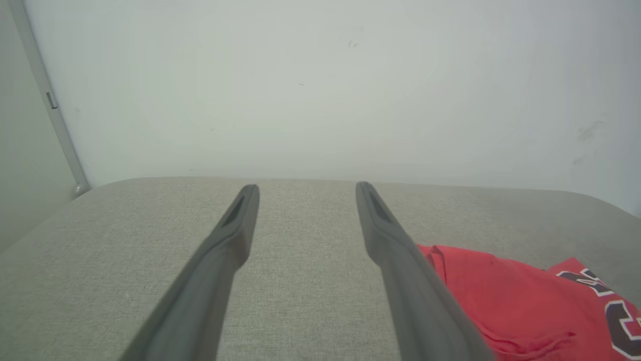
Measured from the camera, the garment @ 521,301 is 20 cm away.
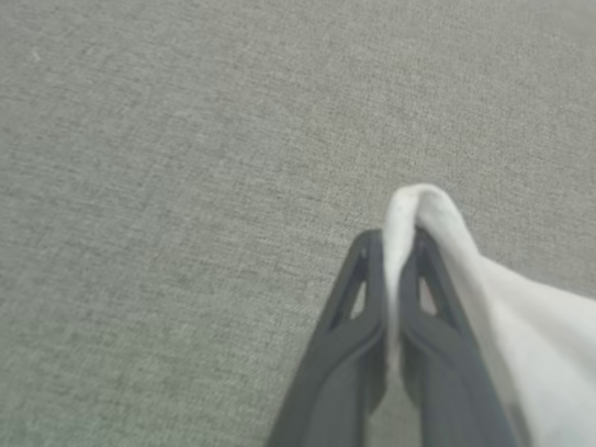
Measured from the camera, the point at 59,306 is 16 cm away.
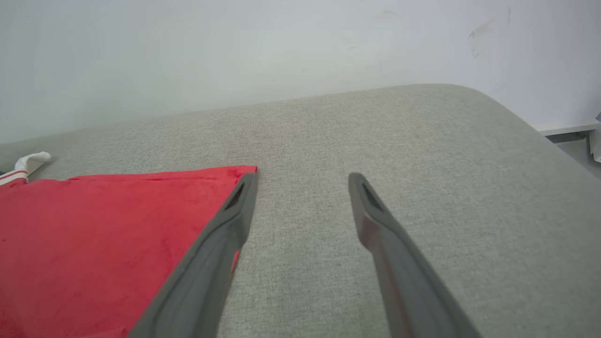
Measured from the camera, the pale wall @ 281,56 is 46 cm away.
